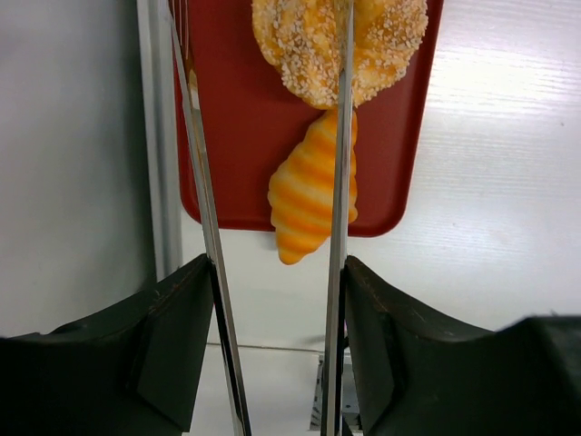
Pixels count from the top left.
Only counting the approach direction, the glossy crescent croissant at pixel (301, 183) is forward of the fingertip plane by 14 centimetres.
The off-center distance of the red tray at pixel (255, 122) from the gripper centerline is 3 centimetres left.
Relative to the camera, the red tray at pixel (255, 122) sits at a depth of 33 centimetres.
